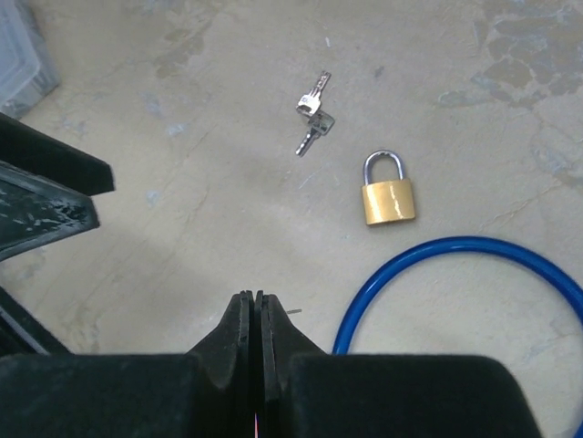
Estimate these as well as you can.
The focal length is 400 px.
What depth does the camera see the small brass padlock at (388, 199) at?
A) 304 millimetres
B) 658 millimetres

A)

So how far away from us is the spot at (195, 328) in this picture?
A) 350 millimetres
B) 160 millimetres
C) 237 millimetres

A)

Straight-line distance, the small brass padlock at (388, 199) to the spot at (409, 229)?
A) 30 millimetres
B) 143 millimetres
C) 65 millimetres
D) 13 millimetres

A)

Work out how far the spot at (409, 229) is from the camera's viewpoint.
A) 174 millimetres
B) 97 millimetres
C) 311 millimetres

C)

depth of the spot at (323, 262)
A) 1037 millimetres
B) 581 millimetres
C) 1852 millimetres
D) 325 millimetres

D)

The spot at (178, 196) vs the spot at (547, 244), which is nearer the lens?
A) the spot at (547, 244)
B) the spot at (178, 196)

A)

